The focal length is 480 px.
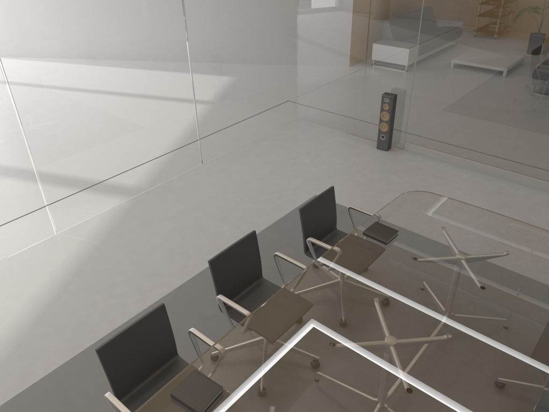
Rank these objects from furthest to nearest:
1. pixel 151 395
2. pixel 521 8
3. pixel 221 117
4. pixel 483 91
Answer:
1. pixel 221 117
2. pixel 483 91
3. pixel 521 8
4. pixel 151 395

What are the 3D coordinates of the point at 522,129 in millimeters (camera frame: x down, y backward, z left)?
(-793, -4935, -2580)

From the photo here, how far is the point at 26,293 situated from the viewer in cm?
388

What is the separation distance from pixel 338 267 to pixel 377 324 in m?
0.50

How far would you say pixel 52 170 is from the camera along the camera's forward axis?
4348 millimetres

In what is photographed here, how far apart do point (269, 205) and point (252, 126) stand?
5.56ft

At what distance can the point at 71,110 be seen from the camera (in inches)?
169

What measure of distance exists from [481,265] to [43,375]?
294 centimetres

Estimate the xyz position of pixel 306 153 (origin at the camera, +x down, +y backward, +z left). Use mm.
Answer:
(-664, -5976, -408)

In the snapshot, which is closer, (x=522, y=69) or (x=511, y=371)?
(x=511, y=371)

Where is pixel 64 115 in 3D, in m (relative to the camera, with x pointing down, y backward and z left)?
(-0.81, -4.26, 1.88)

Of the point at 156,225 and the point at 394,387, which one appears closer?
the point at 394,387

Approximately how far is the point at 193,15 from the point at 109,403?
3.95 metres

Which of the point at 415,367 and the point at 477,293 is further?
the point at 477,293

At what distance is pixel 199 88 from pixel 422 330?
12.6ft

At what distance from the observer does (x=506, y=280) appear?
2.81 meters

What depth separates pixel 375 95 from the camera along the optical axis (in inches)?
234

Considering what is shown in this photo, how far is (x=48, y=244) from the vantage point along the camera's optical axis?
4458 mm

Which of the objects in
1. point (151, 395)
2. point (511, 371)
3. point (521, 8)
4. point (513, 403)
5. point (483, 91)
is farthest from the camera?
point (483, 91)

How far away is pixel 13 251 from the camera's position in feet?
14.2

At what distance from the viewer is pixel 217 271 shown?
2963 millimetres

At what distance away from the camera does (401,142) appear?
5966mm

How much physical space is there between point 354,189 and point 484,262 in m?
2.33
